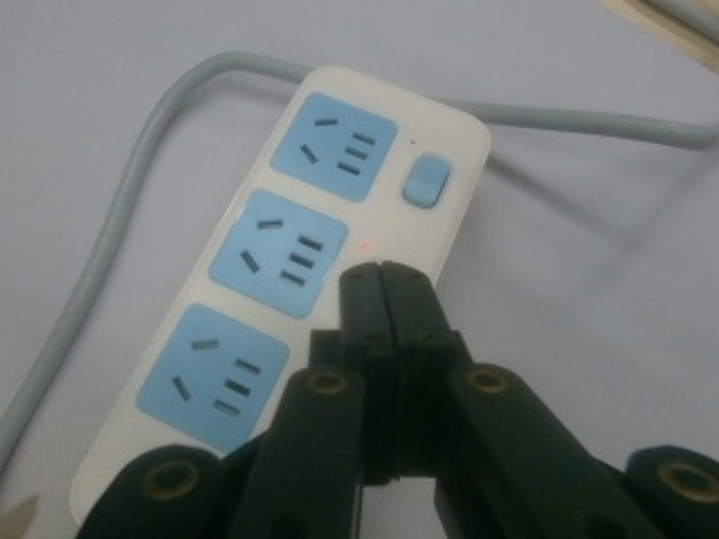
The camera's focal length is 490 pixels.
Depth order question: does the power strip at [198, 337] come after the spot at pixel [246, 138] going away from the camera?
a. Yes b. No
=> b
